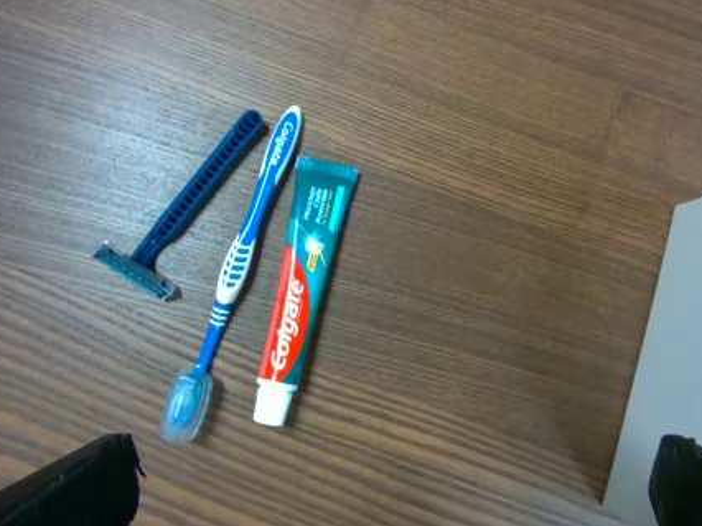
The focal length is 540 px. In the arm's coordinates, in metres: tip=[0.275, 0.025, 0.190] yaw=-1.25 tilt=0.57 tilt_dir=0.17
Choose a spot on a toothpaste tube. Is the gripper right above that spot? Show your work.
Toothpaste tube: at (325, 180)
Where the gripper would land: (360, 371)
Gap right in the image: about -0.021 m
Gap up in the image: about 0.104 m
Image right, in the arm's axes = (cos(yaw), sin(yaw)) = (cos(-1.25), sin(-1.25)) = (0.315, -0.949)
Image up, in the arm's axes = (-sin(yaw), cos(yaw)) = (0.949, 0.315)
Move = gap right * image right + gap up * image up = -0.021 * (0.315, -0.949) + 0.104 * (0.949, 0.315) = (0.092, 0.053) m
Target = tip + move = (0.275, 0.025) + (0.092, 0.053) = (0.367, 0.078) m
Distance to move = sqrt(0.092^2 + 0.053^2) = 0.106 m
Lined up (within 0.02 m)? 0.106 >= 0.02, so no
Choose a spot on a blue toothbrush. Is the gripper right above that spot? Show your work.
Blue toothbrush: at (193, 385)
Where the gripper would land: (360, 371)
Gap right in the image: about -0.085 m
Gap up in the image: about -0.005 m
Image right, in the arm's axes = (cos(yaw), sin(yaw)) = (cos(-1.25), sin(-1.25)) = (0.315, -0.949)
Image up, in the arm's axes = (-sin(yaw), cos(yaw)) = (0.949, 0.315)
Move = gap right * image right + gap up * image up = -0.085 * (0.315, -0.949) + (-0.005) * (0.949, 0.315) = (-0.032, 0.079) m
Target = tip + move = (0.275, 0.025) + (-0.032, 0.079) = (0.243, 0.104) m
Distance to move = sqrt((-0.032)^2 + 0.079^2) = 0.085 m
Lined up (within 0.02 m)? 0.085 >= 0.02, so no
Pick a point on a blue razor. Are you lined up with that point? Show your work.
Blue razor: at (135, 267)
Where the gripper would land: (360, 371)
Gap right in the image: about -0.117 m
Gap up in the image: about 0.054 m
Image right, in the arm's axes = (cos(yaw), sin(yaw)) = (cos(-1.25), sin(-1.25)) = (0.315, -0.949)
Image up, in the arm's axes = (-sin(yaw), cos(yaw)) = (0.949, 0.315)
Move = gap right * image right + gap up * image up = -0.117 * (0.315, -0.949) + 0.054 * (0.949, 0.315) = (0.014, 0.128) m
Target = tip + move = (0.275, 0.025) + (0.014, 0.128) = (0.289, 0.153) m
Distance to move = sqrt(0.014^2 + 0.128^2) = 0.129 m
Lined up (within 0.02 m)? 0.129 >= 0.02, so no
